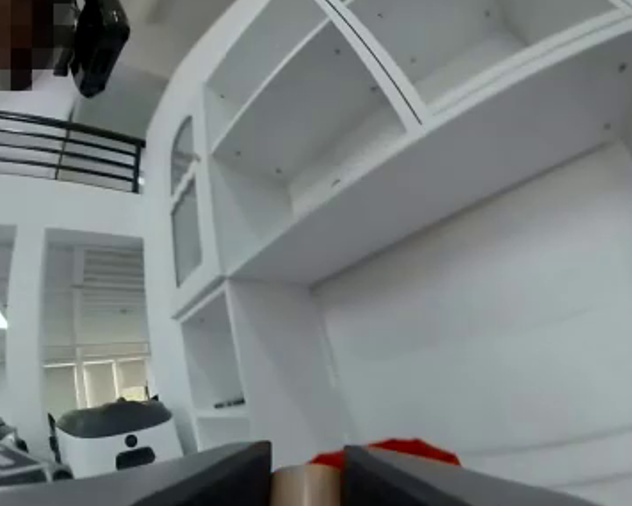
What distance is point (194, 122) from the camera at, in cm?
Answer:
66.4 centimetres.
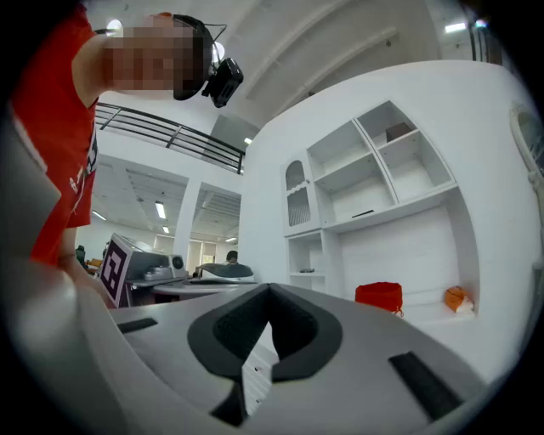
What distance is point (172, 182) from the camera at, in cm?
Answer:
197.2 centimetres.
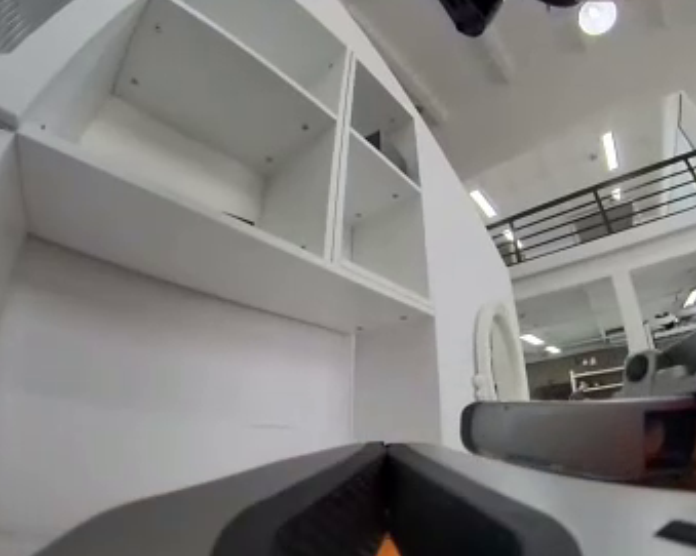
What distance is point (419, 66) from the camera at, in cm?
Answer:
339.3 centimetres.
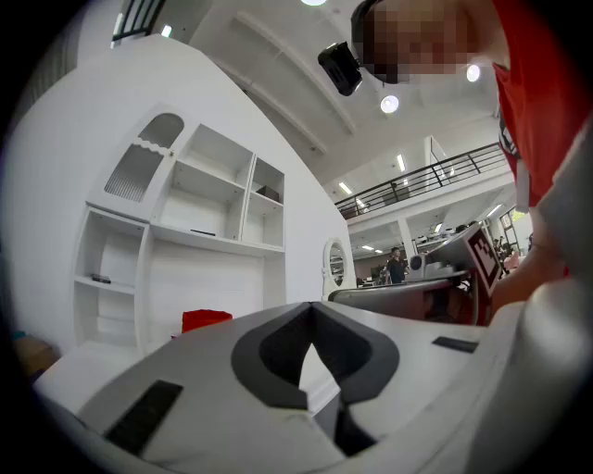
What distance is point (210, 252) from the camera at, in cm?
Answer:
71.3 centimetres.
